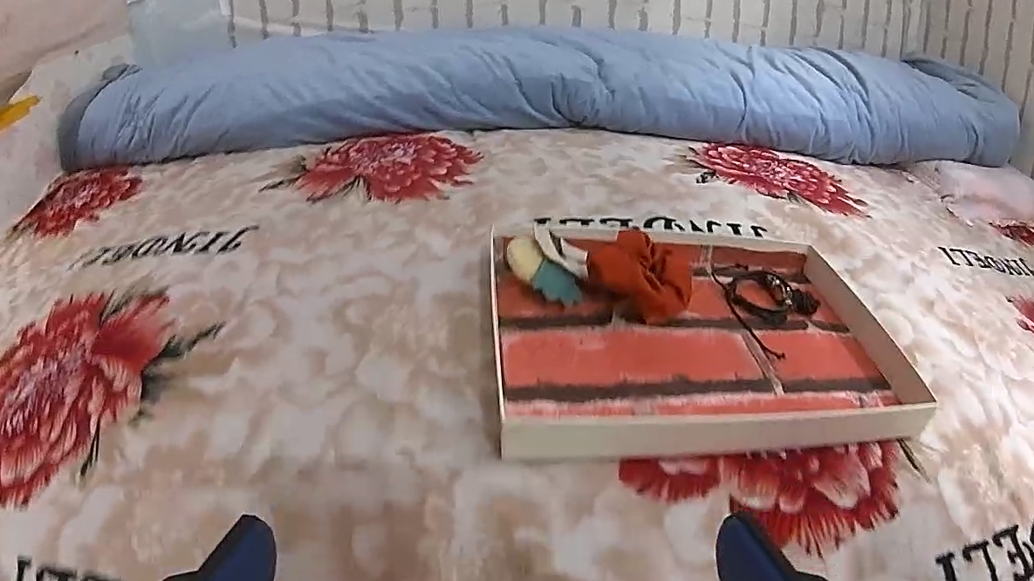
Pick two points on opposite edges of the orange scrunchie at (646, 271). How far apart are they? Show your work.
Actual span ≈ 8.1 cm
Opposite edges: (607, 243), (688, 303)
Span in pixels = sqrt((688 - 607)^2 + (303 - 243)^2) = 101 px
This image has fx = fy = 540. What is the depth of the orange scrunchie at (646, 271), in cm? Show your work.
Distance = focal length * actual span / span in pixels = 540 * 8.1 / 101 = 43.3 cm
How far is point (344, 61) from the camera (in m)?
0.77
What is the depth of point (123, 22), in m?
0.84
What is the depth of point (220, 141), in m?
0.77
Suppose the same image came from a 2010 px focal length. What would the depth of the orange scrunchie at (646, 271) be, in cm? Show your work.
Distance = focal length * actual span / span in pixels = 2010 * 8.1 / 101 = 161.2 cm
